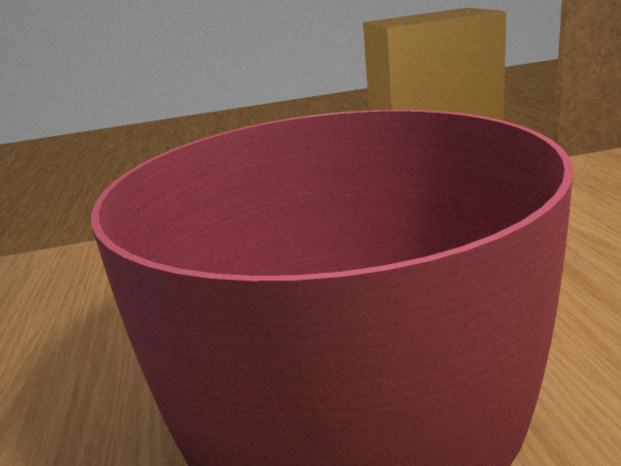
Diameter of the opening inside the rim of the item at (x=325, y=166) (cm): 25.0
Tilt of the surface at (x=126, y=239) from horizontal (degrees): 88
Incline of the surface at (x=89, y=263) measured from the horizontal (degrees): 0
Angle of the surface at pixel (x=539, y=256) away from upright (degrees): 0
